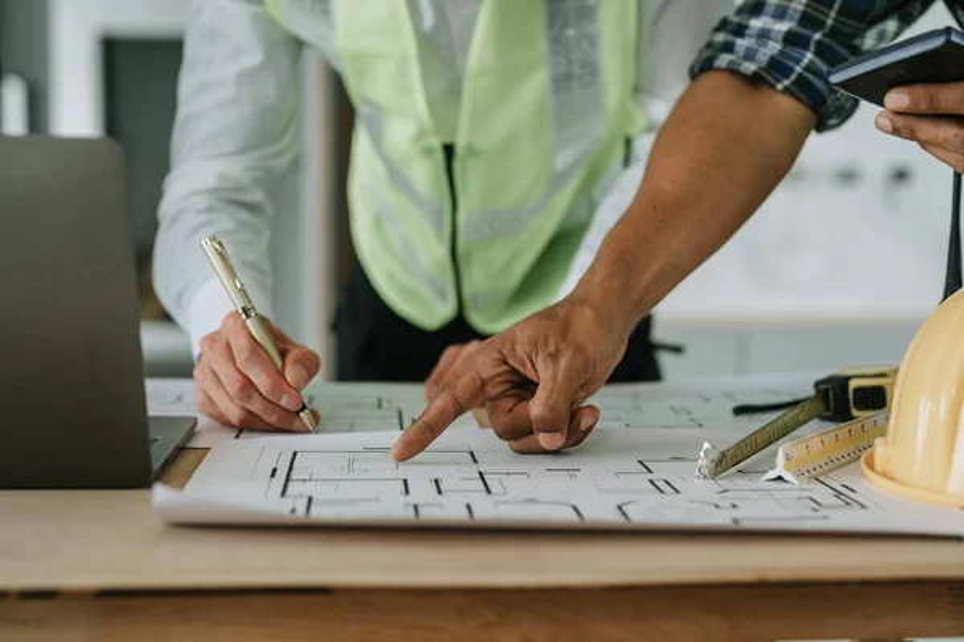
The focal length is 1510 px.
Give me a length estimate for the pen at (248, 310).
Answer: approximately 15.1 cm
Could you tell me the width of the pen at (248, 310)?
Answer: approximately 1.1 cm
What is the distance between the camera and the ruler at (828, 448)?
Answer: approximately 91.5 cm
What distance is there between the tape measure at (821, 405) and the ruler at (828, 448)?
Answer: approximately 13.1 cm
